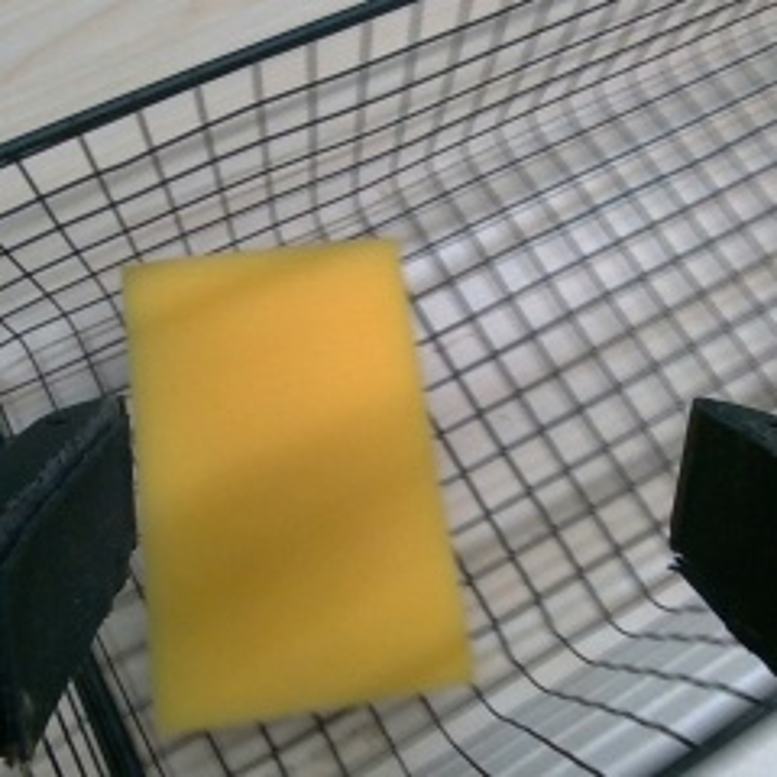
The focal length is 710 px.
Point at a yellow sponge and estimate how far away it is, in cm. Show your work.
Location: (299, 555)
Edge pixels: (246, 252), (316, 707)
Apparent size = √((316 - 246)² + (707 - 252)²) = 460 px
Real size ≈ 10.4 cm
Depth = focal length × real size / apparent size = 710 × 10.4 / 460 = 16.1 cm
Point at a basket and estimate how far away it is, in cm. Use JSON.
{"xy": [697, 189], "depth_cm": 22.4}
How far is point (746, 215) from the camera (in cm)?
22.3
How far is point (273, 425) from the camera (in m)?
0.162
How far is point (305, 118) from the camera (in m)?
0.227
